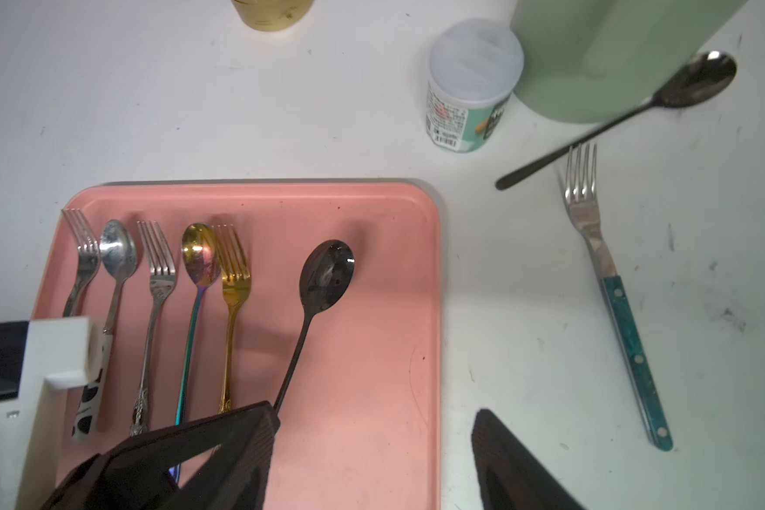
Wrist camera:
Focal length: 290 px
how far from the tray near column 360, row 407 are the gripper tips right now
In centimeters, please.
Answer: 15.4
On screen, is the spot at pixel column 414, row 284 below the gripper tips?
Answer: no
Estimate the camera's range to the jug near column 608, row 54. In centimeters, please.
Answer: 18.7
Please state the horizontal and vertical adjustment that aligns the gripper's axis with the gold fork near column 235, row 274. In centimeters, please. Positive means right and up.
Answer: [-12.5, -4.3]
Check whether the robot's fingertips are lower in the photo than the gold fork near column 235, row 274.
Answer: yes
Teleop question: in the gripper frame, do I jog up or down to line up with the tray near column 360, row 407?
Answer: down
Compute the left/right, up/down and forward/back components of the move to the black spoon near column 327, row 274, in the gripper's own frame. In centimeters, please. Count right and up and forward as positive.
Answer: [-3.5, -2.3, 13.3]
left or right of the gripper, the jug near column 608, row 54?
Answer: right
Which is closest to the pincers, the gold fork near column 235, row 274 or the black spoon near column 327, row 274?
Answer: black spoon
